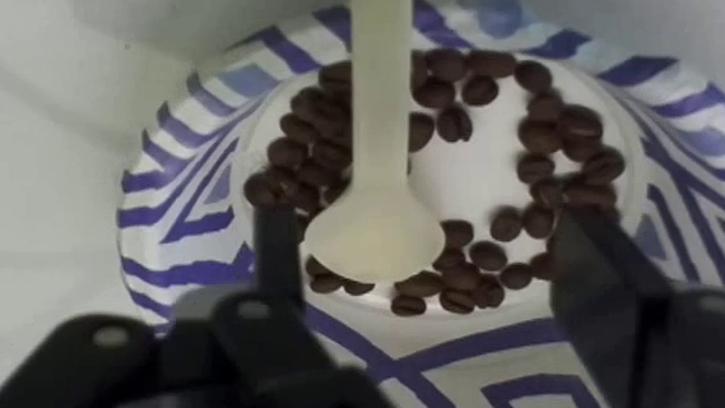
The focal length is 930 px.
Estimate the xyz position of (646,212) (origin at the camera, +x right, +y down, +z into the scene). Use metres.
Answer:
(0.069, 0.002, 0.241)

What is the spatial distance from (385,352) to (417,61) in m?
0.096

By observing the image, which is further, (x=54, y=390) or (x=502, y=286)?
(x=502, y=286)

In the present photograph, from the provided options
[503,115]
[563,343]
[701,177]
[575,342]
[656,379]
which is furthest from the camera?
[563,343]

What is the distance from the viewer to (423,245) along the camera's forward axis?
0.249m

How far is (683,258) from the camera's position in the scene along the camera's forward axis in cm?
23.1

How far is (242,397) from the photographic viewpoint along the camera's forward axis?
0.111 meters

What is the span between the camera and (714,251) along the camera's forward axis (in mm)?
219

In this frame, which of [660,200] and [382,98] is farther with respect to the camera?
[660,200]

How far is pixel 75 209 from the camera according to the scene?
26.0 cm

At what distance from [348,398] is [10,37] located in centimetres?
15.8

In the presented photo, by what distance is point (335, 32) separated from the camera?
0.174m

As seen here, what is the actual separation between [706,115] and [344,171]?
0.089 m

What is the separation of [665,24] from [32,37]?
0.481 ft

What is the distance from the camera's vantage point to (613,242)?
0.502 ft

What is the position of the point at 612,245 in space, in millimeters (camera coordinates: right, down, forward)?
(39, 6, 152)

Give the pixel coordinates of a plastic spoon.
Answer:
[382, 74]

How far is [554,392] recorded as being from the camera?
0.261 meters
